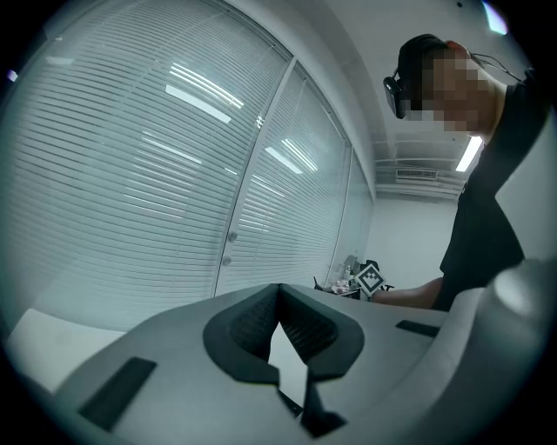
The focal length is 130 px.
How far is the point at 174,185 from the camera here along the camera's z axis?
35.6 centimetres

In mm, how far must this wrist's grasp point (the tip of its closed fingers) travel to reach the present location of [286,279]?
810

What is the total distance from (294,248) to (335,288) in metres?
1.118

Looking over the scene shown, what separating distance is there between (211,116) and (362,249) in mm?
3392

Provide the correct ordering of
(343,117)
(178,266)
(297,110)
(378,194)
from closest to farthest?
1. (178,266)
2. (297,110)
3. (343,117)
4. (378,194)

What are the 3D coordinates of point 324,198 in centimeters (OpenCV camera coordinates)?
(38.0, -19.6, 106.1)

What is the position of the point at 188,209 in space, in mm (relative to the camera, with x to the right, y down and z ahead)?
(-312, -41, 400)

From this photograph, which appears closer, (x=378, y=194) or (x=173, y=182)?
(x=173, y=182)

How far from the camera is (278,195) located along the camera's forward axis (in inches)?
27.47

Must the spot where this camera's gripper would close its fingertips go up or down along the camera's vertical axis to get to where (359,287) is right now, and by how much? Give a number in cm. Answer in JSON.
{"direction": "down", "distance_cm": 13.7}

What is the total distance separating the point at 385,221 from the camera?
3.022m

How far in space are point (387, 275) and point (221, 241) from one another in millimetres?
4083

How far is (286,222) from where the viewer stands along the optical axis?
76.9cm

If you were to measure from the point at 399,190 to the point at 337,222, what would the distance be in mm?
2818

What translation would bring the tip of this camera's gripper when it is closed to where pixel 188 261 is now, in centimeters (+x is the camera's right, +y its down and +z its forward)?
(-33.6, 9.0, 30.2)

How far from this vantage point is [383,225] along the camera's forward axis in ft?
10.001

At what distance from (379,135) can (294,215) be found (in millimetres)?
3069

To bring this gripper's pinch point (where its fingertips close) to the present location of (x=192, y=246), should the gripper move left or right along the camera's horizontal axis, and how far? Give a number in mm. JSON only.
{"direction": "left", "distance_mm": 319}

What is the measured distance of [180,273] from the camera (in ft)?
1.286

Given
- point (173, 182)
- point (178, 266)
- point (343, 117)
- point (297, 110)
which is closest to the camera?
point (173, 182)

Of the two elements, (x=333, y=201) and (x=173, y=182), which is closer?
(x=173, y=182)

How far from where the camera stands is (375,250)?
3059 millimetres

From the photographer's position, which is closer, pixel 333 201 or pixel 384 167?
pixel 333 201

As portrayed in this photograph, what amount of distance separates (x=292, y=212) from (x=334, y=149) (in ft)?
2.816

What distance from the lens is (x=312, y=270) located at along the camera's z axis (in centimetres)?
110.1

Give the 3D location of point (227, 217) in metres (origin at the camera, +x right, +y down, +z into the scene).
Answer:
(-0.205, -0.016, 0.506)
